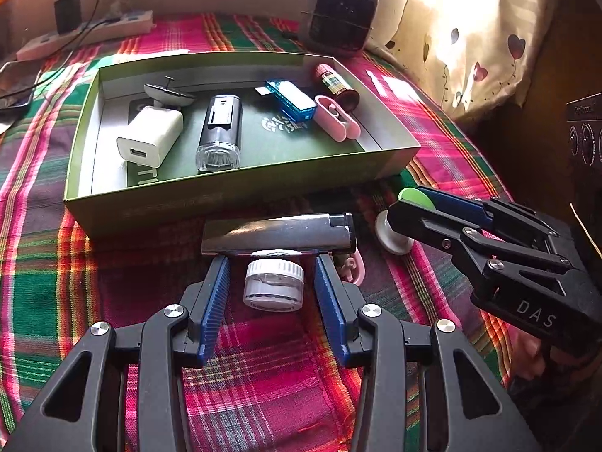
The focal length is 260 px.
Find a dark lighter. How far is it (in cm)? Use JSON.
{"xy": [279, 231], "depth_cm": 12.6}
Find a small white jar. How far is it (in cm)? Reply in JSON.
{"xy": [274, 285], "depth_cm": 10.5}
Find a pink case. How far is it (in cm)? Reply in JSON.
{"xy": [336, 118], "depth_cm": 20.3}
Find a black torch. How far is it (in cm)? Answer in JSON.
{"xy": [220, 133], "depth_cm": 15.5}
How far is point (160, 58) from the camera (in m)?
0.186
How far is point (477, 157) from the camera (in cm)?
28.5
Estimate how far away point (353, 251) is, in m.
0.118
